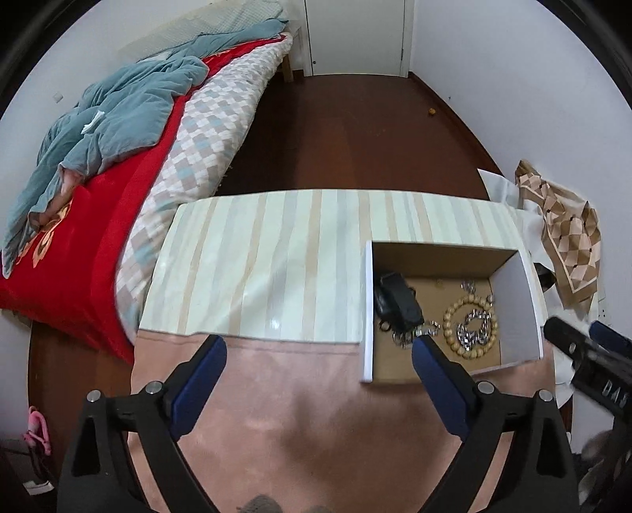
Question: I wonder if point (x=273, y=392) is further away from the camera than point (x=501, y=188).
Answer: no

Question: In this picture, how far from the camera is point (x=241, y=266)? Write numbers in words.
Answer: twenty-nine centimetres

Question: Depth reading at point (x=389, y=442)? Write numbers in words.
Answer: nineteen centimetres

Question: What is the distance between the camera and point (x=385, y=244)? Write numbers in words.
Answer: twenty-one centimetres

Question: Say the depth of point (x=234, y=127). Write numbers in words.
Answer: forty-seven centimetres

